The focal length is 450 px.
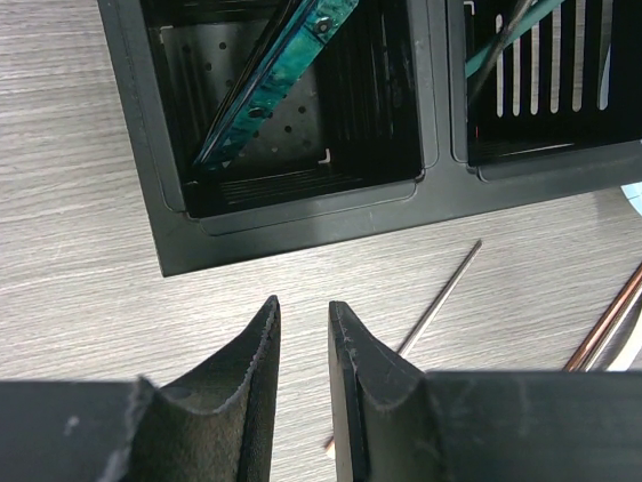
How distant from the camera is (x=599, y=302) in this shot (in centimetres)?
35.2

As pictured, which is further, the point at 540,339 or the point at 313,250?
the point at 540,339

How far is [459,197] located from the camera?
0.15 m

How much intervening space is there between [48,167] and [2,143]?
0.02 meters

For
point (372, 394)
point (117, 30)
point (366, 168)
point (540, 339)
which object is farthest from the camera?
point (540, 339)

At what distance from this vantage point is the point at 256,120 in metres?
0.18

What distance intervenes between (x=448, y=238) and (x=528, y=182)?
14.9 centimetres

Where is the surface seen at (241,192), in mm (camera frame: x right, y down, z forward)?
(-31, -19, 173)

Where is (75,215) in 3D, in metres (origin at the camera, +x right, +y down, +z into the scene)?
(-0.132, -0.014, 0.239)

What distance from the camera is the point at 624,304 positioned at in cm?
35.6

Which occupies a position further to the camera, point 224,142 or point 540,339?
point 540,339

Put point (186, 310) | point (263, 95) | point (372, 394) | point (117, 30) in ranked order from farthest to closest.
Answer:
point (186, 310) → point (263, 95) → point (117, 30) → point (372, 394)

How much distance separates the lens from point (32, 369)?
0.822 ft

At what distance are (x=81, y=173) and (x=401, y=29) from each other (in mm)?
182

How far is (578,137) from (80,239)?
250mm

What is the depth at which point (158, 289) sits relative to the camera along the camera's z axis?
25.9 cm

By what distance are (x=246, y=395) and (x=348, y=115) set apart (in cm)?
15.7

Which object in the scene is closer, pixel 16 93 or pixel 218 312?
pixel 16 93

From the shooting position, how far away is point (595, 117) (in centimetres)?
18.5

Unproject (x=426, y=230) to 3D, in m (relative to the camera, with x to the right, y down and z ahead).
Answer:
(0.070, -0.007, 0.297)

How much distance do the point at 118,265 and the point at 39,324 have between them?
0.06 m

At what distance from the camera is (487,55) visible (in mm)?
188

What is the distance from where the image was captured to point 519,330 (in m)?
0.34
